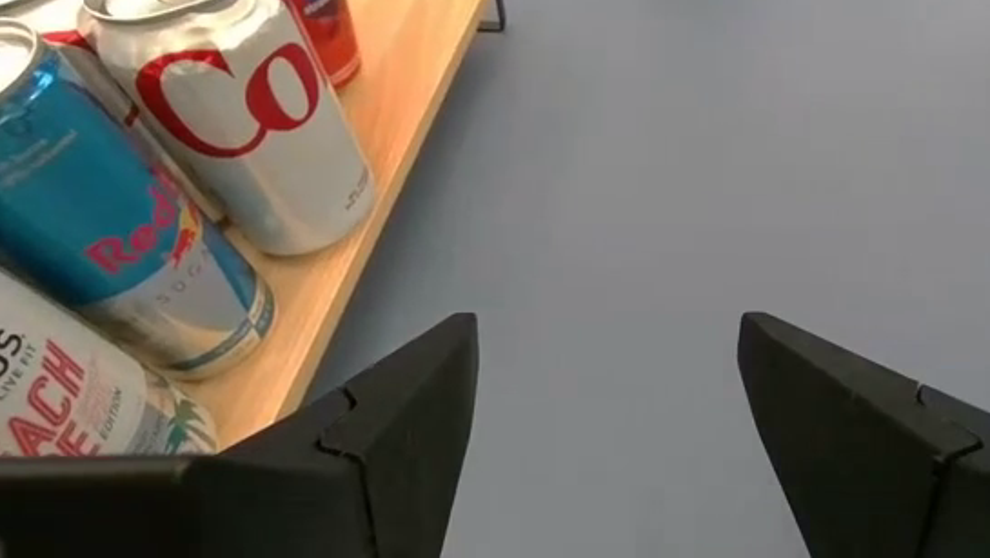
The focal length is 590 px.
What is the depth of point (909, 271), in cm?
29.0
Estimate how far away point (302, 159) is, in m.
0.232
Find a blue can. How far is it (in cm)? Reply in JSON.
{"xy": [93, 202], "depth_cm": 16.6}
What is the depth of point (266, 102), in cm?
20.8
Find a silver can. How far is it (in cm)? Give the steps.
Position in the image: (240, 95)
Edge pixels: (162, 143), (310, 44)
Size in the image = sqrt((310 - 162)^2 + (143 - 44)^2) = 178 px
Actual size ≈ 6.4 cm
Depth = focal length * actual size / size in the image = 590 * 6.4 / 178 = 21.2 cm
